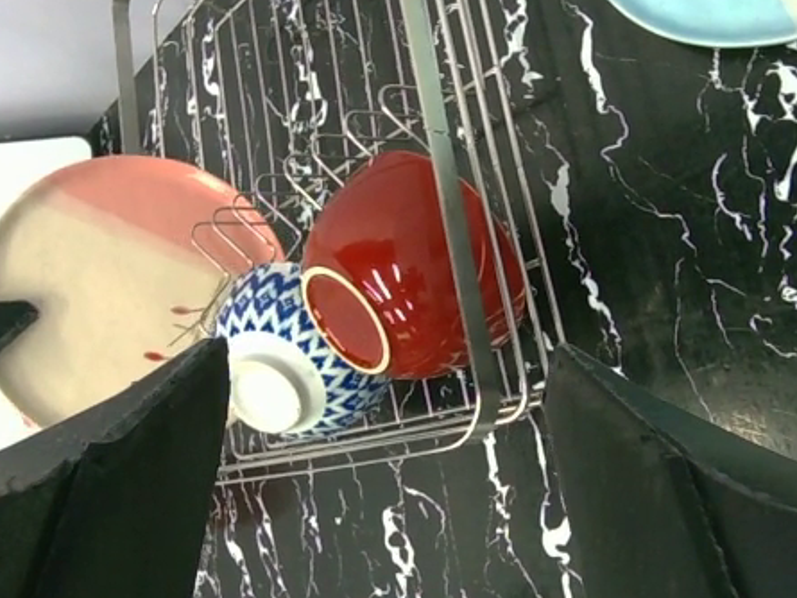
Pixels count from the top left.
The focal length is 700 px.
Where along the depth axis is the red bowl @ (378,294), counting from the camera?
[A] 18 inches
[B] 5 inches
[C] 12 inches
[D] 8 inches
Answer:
C
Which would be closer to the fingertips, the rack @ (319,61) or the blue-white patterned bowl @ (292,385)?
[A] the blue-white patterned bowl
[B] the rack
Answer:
A
